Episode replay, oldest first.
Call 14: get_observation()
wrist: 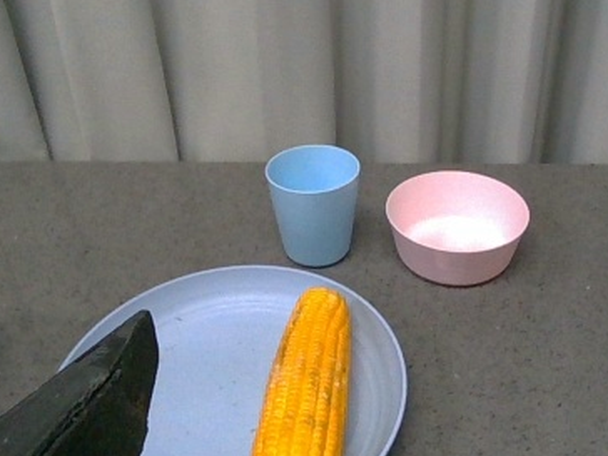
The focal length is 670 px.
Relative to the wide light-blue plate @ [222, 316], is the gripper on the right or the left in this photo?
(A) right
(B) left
A
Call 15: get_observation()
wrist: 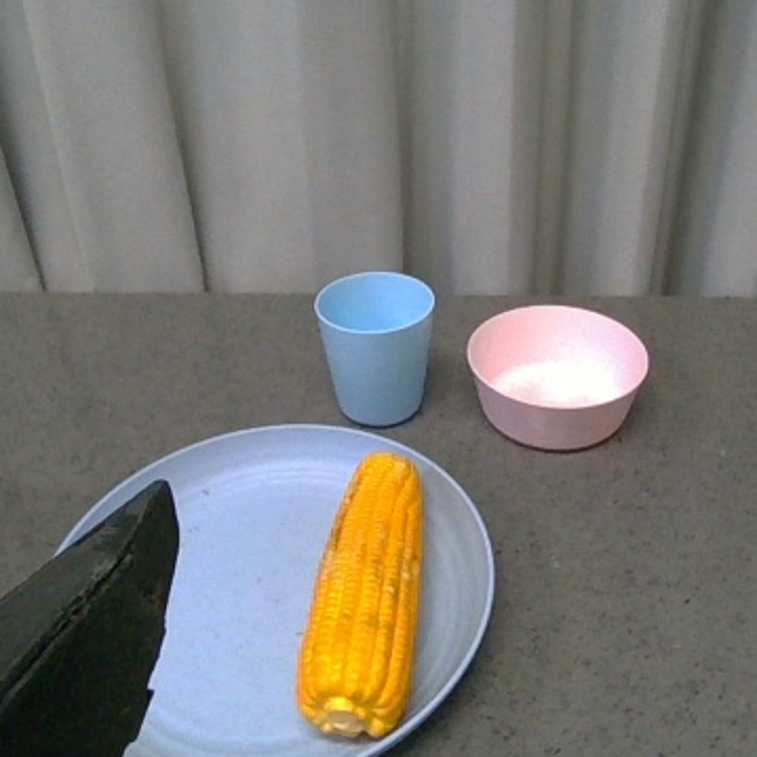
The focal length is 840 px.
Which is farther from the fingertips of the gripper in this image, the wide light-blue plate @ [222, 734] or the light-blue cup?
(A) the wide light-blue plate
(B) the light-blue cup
B
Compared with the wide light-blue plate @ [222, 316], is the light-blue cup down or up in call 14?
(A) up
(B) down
A
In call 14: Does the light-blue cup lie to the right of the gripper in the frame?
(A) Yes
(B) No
B
